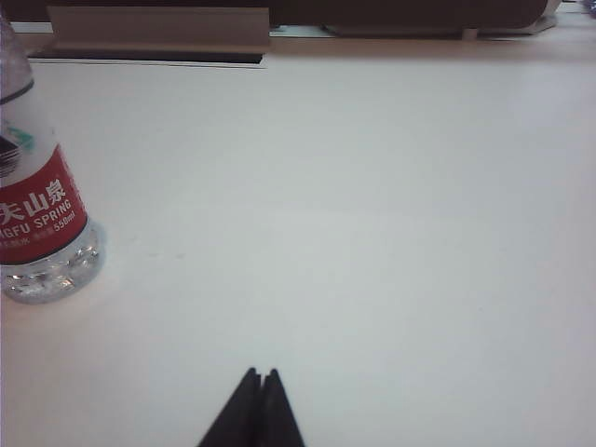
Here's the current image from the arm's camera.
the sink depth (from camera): sink not found
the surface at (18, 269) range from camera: 0.245m
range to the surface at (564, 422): 0.201m
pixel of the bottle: (42, 219)
